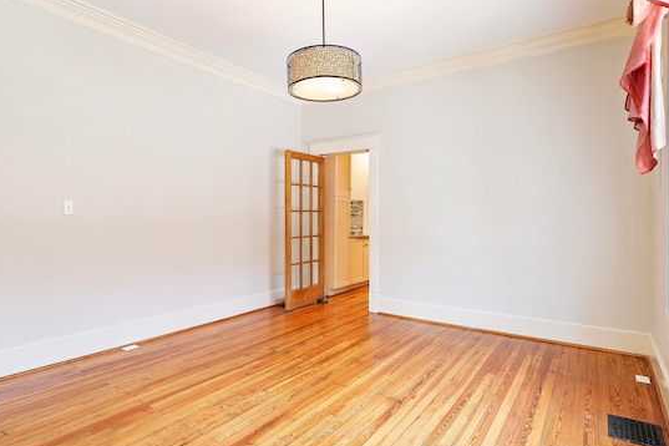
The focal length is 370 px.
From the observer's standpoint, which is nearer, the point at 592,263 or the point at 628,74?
the point at 628,74

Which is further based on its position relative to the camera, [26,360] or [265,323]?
[265,323]

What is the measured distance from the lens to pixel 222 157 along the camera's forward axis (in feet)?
13.6

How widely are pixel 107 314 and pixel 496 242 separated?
3.70 metres

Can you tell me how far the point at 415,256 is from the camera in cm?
423

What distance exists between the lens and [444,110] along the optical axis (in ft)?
13.2

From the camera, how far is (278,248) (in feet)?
16.1

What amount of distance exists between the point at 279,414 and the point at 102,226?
2.22 metres

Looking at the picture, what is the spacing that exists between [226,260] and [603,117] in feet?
13.0

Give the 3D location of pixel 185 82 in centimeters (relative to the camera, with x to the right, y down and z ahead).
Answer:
(-154, -144, 377)

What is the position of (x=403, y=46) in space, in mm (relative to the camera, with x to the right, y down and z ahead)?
(685, -1763, 3675)

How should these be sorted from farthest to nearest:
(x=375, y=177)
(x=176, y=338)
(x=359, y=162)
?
(x=359, y=162) → (x=375, y=177) → (x=176, y=338)

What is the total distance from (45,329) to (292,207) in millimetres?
2855

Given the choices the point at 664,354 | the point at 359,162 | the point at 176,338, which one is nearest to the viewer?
the point at 664,354

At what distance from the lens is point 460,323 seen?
12.8 feet

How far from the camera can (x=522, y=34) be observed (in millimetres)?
3425

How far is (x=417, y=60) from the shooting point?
3988mm

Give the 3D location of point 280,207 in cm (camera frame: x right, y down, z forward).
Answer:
(-72, -21, 494)

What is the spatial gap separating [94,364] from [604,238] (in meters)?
4.37

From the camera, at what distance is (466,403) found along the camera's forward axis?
90.7 inches

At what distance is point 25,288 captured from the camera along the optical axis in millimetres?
2717

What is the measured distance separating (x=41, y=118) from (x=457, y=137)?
374 centimetres

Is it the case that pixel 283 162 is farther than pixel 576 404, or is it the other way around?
pixel 283 162
